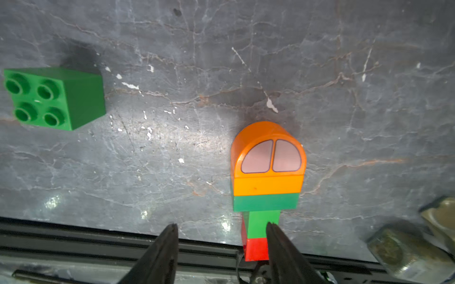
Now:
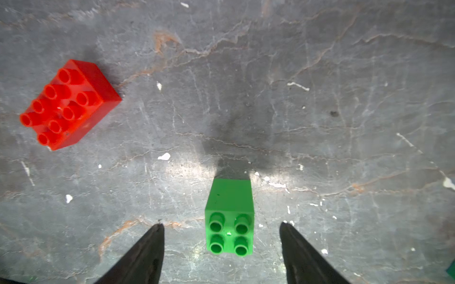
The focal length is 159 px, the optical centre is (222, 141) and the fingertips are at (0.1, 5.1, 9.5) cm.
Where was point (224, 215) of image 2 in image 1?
[29, 79]
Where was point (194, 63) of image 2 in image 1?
out of view
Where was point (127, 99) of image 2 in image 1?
out of view
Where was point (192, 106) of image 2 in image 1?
out of view
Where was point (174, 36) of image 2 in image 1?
out of view
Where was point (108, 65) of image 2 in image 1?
out of view
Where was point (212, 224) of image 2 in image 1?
[8, 82]
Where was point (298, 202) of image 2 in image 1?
[153, 108]
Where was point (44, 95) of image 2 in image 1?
out of view
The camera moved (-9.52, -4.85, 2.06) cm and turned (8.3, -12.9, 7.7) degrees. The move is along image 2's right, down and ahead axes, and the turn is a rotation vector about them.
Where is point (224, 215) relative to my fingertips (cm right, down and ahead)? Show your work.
Same point in image 1: (29, 79)
Lens distortion: small
Without the rotation = (29, 79) rotated by (-8.3, 12.9, -7.7) degrees = (100, 132)
Parallax in x = 100 - 224 = -124 px
Pixels from centre = 100 - 222 = -122 px
Depth = (focal length × move right - pixels from centre × move ahead) / parallax = (159 × (-9.52) - (-122) × 2.06) / (-124) = (-1513.68 - (-251.32)) / (-124) = -1262.36 / (-124) = 10.2 cm
Right of the camera ≈ 0.1 cm
Down from the camera ≈ 4.4 cm
Offset = (right, down, depth) - fingertips = (0.1, 4.4, 10.2) - (0.1, 5.1, 9.5) = (0.0, -0.7, 0.7) cm
Between the fingers? maybe
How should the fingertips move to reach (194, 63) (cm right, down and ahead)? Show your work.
Same point in image 1: out of view, so can't triangulate
Estimated depth ≈ 11.4 cm
Right of the camera ≈ -2.0 cm
Down from the camera ≈ -5.2 cm
Offset = (right, down, depth) - fingertips = (-2.0, -5.2, 11.4) - (0.1, 5.1, 9.5) = (-2.1, -10.3, 1.9) cm
Between the fingers? no
